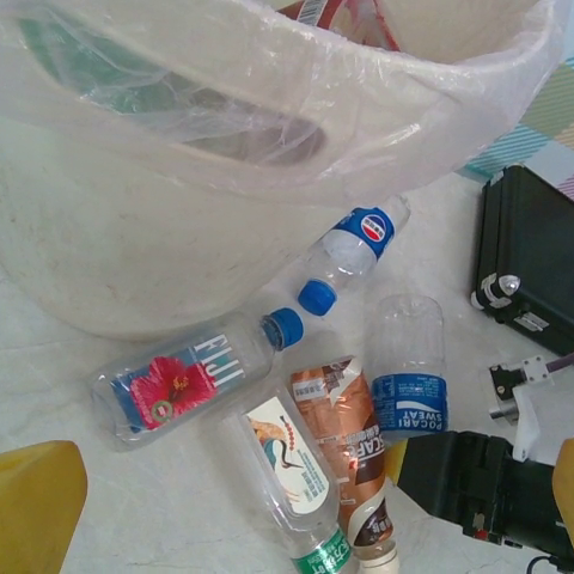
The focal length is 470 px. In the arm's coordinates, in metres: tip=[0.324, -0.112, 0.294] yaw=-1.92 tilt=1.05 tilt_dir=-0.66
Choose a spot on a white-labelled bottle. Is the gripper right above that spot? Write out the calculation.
White-labelled bottle: pixel (292, 478)
Where the gripper would land: (117, 525)
Gap right in the image ≈ 0.094 m
Gap up in the image ≈ 0.027 m
Image right, in the arm's axes = (cos(yaw), sin(yaw)) = (cos(-1.92), sin(-1.92)) = (-0.342, -0.940)
Image up, in the arm's axes = (-sin(yaw), cos(yaw)) = (0.940, -0.342)
Move = gap right * image right + gap up * image up = 0.094 * (-0.342, -0.940) + 0.027 * (0.940, -0.342) = (-0.007, -0.098) m
New position = tip + move = (0.324, -0.112) + (-0.007, -0.098) = (0.317, -0.210) m
Length of the move = sqrt((-0.007)^2 + (-0.098)^2) = 0.098 m
Lined up (within 0.02 m)? 0.098 >= 0.02, so no
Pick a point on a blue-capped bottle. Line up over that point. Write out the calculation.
Blue-capped bottle: pixel (352, 245)
Where the gripper would land: (117, 525)
Gap right in the image ≈ 0.150 m
Gap up in the image ≈ 0.228 m
Image right, in the arm's axes = (cos(yaw), sin(yaw)) = (cos(-1.92), sin(-1.92)) = (-0.342, -0.940)
Image up, in the arm's axes = (-sin(yaw), cos(yaw)) = (0.940, -0.342)
Move = gap right * image right + gap up * image up = 0.150 * (-0.342, -0.940) + 0.228 * (0.940, -0.342) = (0.163, -0.219) m
New position = tip + move = (0.324, -0.112) + (0.163, -0.219) = (0.487, -0.331) m
Length of the move = sqrt(0.163^2 + (-0.219)^2) = 0.273 m
Already lined up (within 0.02 m)? 0.273 >= 0.02, so no
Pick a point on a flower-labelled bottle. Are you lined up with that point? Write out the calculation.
Flower-labelled bottle: pixel (178, 383)
Where the gripper would land: (117, 525)
Gap right in the image ≈ 0.015 m
Gap up in the image ≈ 0.081 m
Image right, in the arm's axes = (cos(yaw), sin(yaw)) = (cos(-1.92), sin(-1.92)) = (-0.342, -0.940)
Image up, in the arm's axes = (-sin(yaw), cos(yaw)) = (0.940, -0.342)
Move = gap right * image right + gap up * image up = 0.015 * (-0.342, -0.940) + 0.081 * (0.940, -0.342) = (0.071, -0.042) m
New position = tip + move = (0.324, -0.112) + (0.071, -0.042) = (0.395, -0.154) m
Length of the move = sqrt(0.071^2 + (-0.042)^2) = 0.082 m
Lined up (within 0.02 m)? 0.082 >= 0.02, so no
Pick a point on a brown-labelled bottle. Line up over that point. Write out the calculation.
Brown-labelled bottle: pixel (346, 431)
Where the gripper would land: (117, 525)
Gap right in the image ≈ 0.138 m
Gap up in the image ≈ 0.063 m
Image right, in the arm's axes = (cos(yaw), sin(yaw)) = (cos(-1.92), sin(-1.92)) = (-0.342, -0.940)
Image up, in the arm's axes = (-sin(yaw), cos(yaw)) = (0.940, -0.342)
Move = gap right * image right + gap up * image up = 0.138 * (-0.342, -0.940) + 0.063 * (0.940, -0.342) = (0.012, -0.151) m
New position = tip + move = (0.324, -0.112) + (0.012, -0.151) = (0.336, -0.263) m
Length of the move = sqrt(0.012^2 + (-0.151)^2) = 0.151 m
Already lined up (within 0.02 m)? 0.151 >= 0.02, so no
